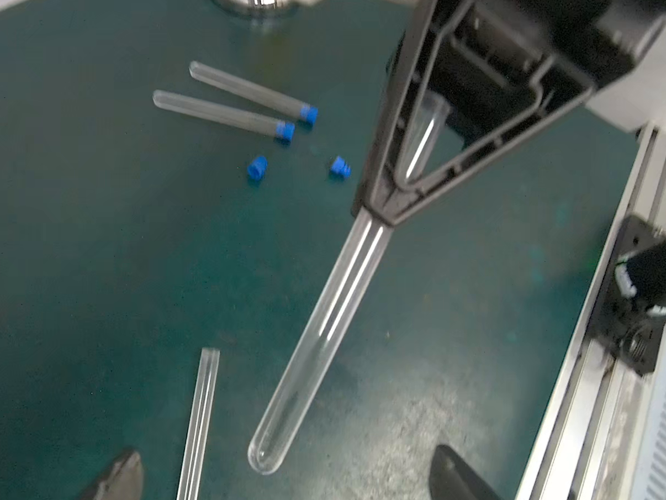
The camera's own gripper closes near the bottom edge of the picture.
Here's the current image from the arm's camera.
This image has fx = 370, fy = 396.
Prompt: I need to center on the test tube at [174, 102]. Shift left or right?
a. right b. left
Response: b

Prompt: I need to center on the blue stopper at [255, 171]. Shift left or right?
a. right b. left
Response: b

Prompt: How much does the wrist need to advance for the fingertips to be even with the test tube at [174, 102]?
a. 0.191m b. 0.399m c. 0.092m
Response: b

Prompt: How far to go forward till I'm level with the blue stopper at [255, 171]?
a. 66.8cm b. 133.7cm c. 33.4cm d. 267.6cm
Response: c

